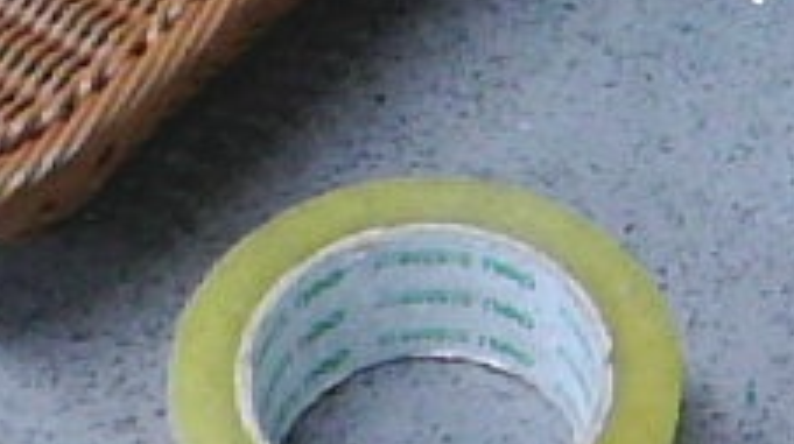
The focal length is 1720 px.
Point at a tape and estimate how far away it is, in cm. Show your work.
Location: (403, 267)
Edges: (176, 433), (673, 433)
Apparent span = 673 − 176 = 497 px
Actual span ≈ 10.5 cm
Distance = focal length × actual span / apparent span = 1720 × 10.5 / 497 = 36.3 cm
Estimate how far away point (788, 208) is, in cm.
45.7
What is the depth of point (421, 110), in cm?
47.9
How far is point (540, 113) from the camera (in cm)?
47.8
